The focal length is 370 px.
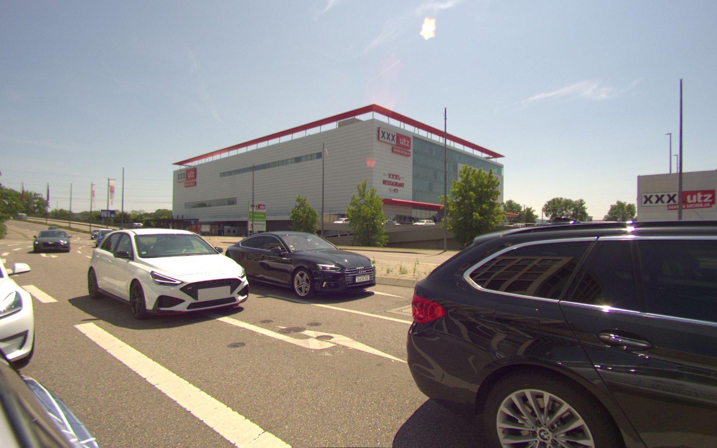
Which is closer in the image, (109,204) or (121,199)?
(121,199)

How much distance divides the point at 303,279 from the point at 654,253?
21.1 ft

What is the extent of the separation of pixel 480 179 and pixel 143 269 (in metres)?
32.1

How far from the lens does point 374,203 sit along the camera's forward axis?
4271 cm

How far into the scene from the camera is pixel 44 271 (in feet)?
44.1

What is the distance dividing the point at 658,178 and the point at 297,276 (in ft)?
110

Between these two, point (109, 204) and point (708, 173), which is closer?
point (708, 173)

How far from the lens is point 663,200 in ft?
95.8

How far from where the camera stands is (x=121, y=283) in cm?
662

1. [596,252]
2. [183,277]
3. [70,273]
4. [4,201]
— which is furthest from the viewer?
[4,201]

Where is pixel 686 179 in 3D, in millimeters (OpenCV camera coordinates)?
(25289, -3194, 28198)

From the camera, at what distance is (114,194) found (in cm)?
7466

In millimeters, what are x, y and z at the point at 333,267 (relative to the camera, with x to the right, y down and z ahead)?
(-387, 870, 7489)

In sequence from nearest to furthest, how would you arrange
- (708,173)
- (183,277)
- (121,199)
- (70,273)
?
1. (183,277)
2. (70,273)
3. (708,173)
4. (121,199)

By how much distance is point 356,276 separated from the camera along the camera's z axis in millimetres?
7601

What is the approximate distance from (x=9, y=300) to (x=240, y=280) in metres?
3.38

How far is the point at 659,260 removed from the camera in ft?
6.33

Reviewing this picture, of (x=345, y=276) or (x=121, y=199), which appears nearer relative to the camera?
(x=345, y=276)

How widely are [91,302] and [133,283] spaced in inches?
85.3

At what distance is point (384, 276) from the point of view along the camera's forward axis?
33.0 feet

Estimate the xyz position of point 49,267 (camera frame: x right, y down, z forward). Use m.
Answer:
(-12.06, 1.74, 14.80)

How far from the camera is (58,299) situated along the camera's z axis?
7878 mm

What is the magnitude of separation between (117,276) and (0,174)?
2829 inches
